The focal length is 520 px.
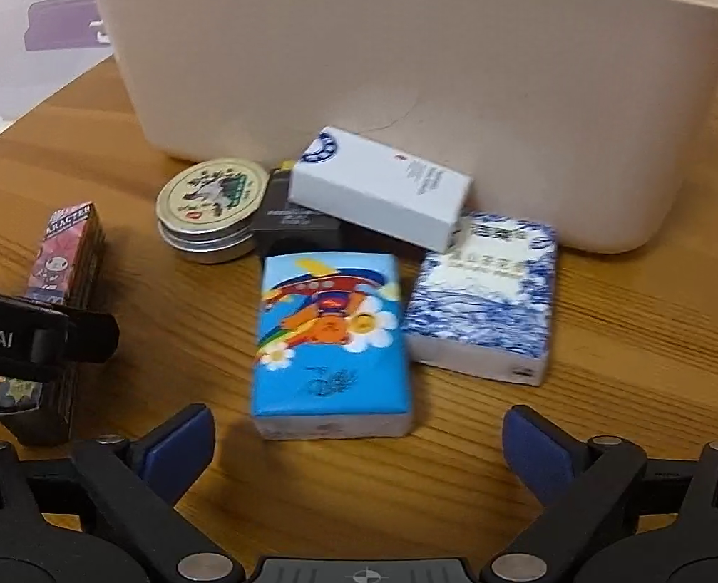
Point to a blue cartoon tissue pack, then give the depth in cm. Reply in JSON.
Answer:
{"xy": [329, 345], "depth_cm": 16.5}

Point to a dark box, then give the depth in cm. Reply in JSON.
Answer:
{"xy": [291, 220], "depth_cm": 19.2}

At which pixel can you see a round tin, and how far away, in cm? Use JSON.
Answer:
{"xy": [209, 210], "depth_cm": 21.8}

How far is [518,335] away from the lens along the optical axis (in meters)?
0.164

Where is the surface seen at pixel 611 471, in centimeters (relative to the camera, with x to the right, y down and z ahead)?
(4.3, 3.1, 8.1)

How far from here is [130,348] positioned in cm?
19.6

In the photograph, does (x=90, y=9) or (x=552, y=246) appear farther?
(x=90, y=9)

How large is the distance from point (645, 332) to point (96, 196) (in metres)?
0.279

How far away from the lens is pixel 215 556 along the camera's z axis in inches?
2.38

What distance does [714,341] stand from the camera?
0.180 meters

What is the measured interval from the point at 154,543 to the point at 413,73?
15.9cm

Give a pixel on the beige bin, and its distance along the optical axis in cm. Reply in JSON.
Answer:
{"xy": [412, 67], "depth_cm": 16.8}

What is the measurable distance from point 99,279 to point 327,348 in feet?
0.416

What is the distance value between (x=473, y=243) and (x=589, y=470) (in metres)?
0.119

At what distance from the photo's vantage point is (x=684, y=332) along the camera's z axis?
18.4 centimetres

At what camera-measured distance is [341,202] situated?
0.186 metres

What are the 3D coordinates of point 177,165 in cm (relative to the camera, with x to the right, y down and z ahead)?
(-10.2, -7.0, 28.2)

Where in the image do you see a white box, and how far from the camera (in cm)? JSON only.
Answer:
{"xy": [380, 188], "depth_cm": 18.3}

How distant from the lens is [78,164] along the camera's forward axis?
0.970 feet

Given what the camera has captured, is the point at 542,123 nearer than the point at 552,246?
Yes

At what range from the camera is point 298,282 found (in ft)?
0.600

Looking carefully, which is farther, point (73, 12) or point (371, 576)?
point (73, 12)

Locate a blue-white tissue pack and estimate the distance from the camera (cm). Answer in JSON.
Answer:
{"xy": [483, 298], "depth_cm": 17.3}
